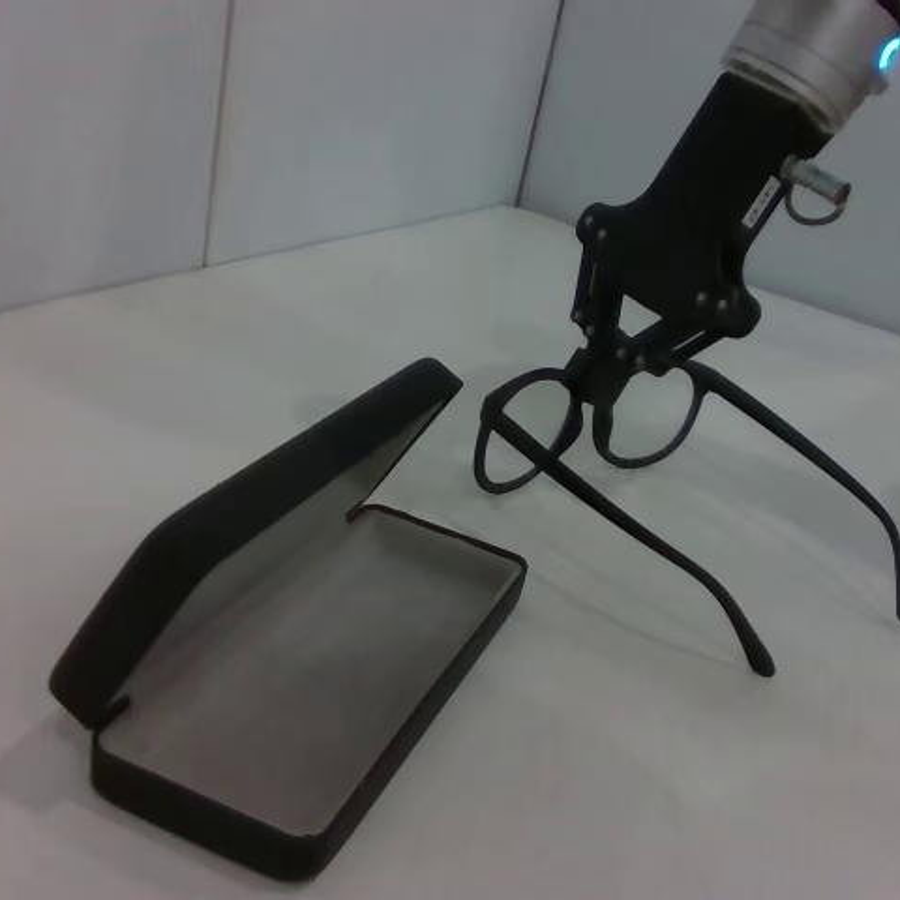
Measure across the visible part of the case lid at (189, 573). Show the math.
Actual span ≈ 14.9 cm
Opposite edges: (53, 691), (435, 362)
Span in pixels = √((435 - 53)² + (691 - 362)²) = 504 px
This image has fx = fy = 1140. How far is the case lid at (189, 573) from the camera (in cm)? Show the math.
Depth = focal length × actual span / span in pixels = 1140 × 14.9 / 504 = 33.7 cm
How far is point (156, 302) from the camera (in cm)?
59.0
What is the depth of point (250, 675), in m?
0.324
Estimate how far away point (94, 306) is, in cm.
56.6
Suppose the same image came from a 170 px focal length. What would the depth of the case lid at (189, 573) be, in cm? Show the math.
Depth = focal length × actual span / span in pixels = 170 × 14.9 / 504 = 5.0 cm
